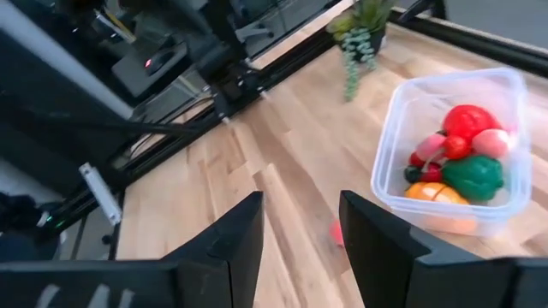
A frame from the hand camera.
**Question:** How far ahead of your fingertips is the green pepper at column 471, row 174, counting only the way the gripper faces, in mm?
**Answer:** 159

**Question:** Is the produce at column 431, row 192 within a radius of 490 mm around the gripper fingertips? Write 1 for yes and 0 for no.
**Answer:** 1

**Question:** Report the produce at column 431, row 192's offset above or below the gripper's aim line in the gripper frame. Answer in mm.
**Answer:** 86 down

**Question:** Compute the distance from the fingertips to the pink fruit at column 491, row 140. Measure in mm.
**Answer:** 261

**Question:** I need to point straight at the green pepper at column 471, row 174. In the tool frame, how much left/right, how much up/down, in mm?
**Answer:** 182 right, 61 down

